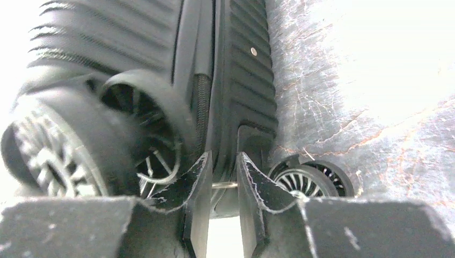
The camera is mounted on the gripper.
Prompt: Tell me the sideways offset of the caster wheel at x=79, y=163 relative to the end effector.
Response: 6 cm to the left

